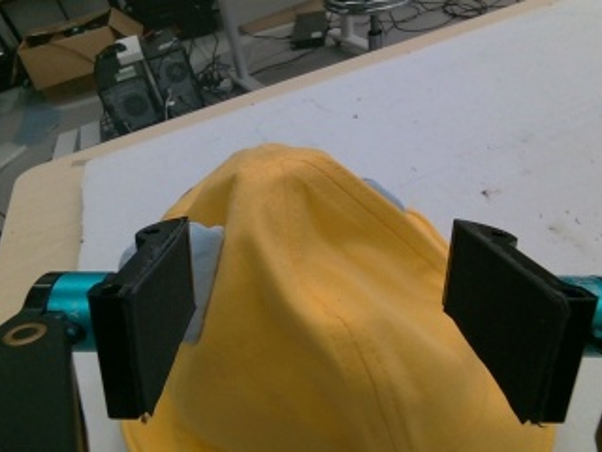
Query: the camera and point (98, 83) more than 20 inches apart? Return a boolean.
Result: true
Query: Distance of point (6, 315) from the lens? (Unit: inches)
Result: 12.3 inches
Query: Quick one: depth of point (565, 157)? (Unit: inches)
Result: 12.7 inches
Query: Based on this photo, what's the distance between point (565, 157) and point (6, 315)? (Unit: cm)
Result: 45.7 centimetres
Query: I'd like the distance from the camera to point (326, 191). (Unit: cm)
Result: 15.5 centimetres
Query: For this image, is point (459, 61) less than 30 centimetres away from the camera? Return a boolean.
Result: false
